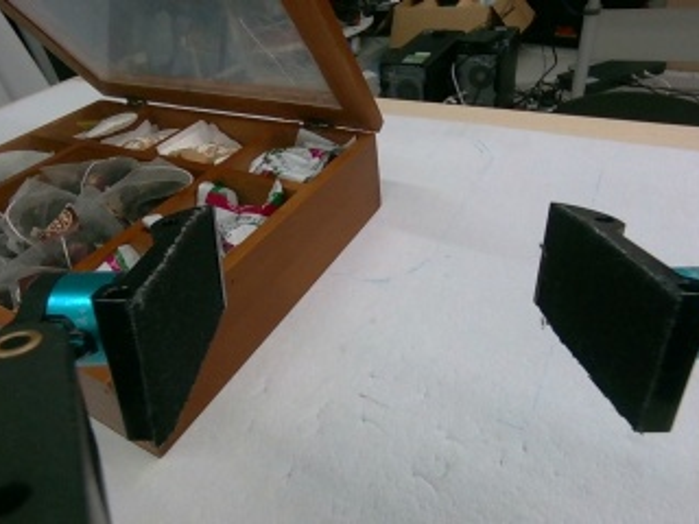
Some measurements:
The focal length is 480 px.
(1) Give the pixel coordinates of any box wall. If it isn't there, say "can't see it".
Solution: (285, 252)
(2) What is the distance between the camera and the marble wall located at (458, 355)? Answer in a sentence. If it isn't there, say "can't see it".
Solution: can't see it
